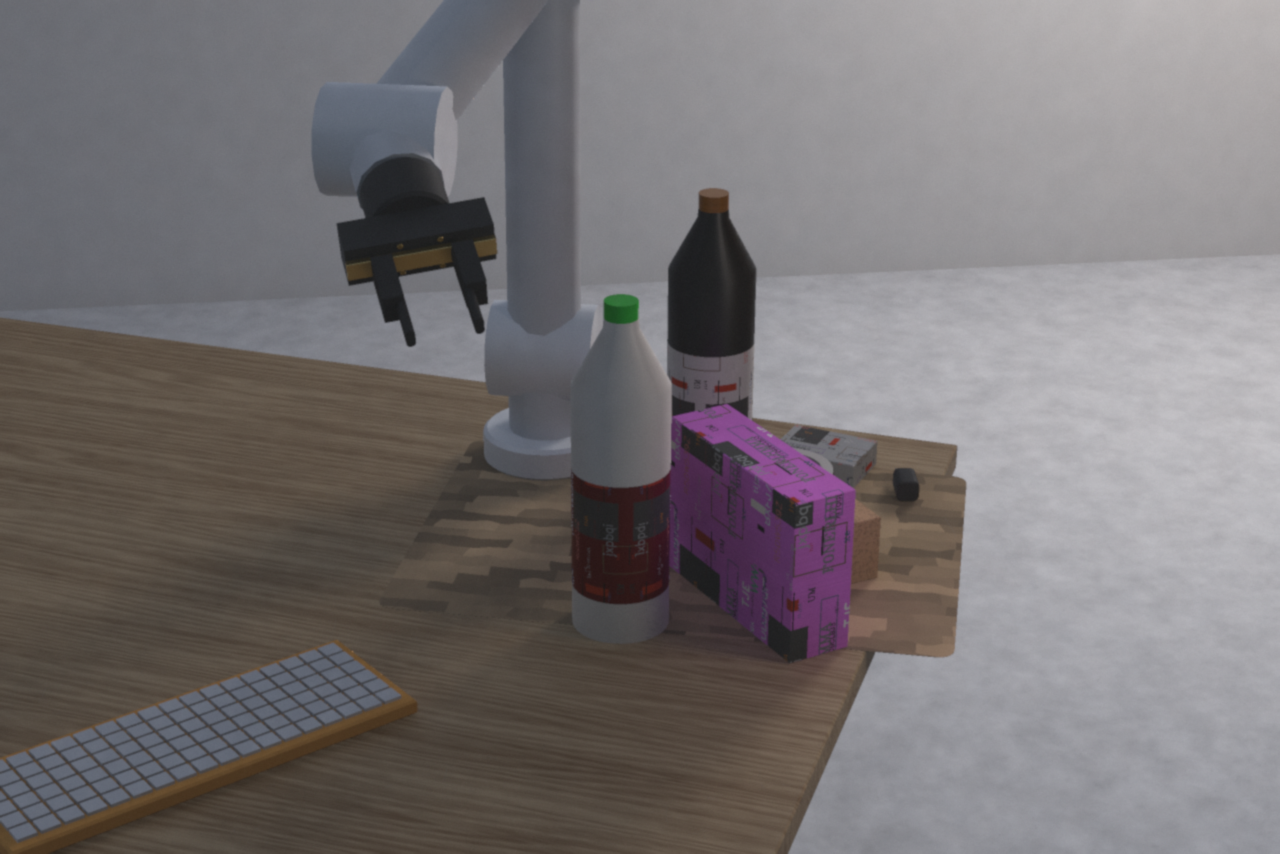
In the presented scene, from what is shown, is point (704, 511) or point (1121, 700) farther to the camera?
point (1121, 700)

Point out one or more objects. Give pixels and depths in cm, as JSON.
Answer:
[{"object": "charger", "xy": [906, 484], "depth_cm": 217.1}, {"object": "bottle", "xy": [711, 313], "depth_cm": 210.3}]

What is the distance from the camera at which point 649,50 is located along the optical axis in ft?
14.771

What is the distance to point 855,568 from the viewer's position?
2.014 meters

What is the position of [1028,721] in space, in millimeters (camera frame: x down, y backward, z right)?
(423, -3080, 558)

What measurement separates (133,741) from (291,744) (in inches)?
5.02

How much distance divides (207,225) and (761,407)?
1280 millimetres

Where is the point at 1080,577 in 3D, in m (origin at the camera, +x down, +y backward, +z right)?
(0.244, -3.479, 0.714)

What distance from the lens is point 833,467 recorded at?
86.77 inches

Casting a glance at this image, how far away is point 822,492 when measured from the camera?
1.842 metres

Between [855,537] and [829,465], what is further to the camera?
[829,465]

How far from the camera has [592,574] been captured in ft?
6.220

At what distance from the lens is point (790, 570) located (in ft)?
6.071

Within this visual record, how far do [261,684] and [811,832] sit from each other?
119.2 centimetres

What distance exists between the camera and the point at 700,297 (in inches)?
82.59

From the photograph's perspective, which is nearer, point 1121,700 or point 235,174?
point 1121,700

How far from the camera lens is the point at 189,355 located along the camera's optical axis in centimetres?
252.6

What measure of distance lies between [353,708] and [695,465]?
39.4 centimetres
